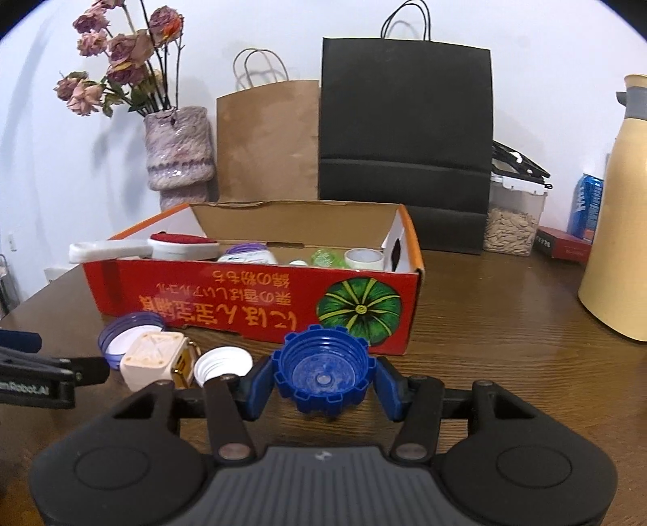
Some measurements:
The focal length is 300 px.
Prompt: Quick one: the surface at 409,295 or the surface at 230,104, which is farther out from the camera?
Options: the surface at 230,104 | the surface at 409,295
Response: the surface at 230,104

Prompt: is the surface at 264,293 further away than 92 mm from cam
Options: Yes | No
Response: Yes

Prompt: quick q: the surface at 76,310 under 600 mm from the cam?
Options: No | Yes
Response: Yes

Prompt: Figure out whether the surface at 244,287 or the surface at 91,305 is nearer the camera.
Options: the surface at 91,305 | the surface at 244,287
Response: the surface at 244,287

